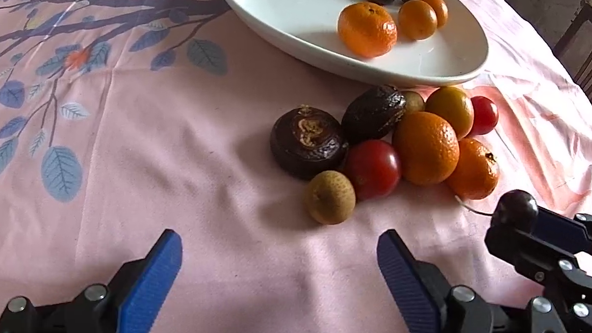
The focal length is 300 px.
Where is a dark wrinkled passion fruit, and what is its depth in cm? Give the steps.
Position in the image: (309, 144)
Edges: (273, 156), (341, 127)
Apparent size = √((341 − 273)² + (156 − 127)²) = 74 px
Physical size ≈ 3.9 cm
Distance from the camera = focal length × physical size / apparent size = 300 × 3.9 / 74 = 15.8 cm
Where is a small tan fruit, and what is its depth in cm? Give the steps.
Position in the image: (328, 197)
Edges: (315, 176), (344, 220)
Apparent size = √((344 − 315)² + (220 − 176)²) = 53 px
Physical size ≈ 2.5 cm
Distance from the camera = focal length × physical size / apparent size = 300 × 2.5 / 53 = 14.2 cm
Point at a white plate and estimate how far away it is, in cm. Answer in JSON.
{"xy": [296, 16], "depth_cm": 23.8}
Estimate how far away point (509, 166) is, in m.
0.181
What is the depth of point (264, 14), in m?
0.229
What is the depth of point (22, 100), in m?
0.169
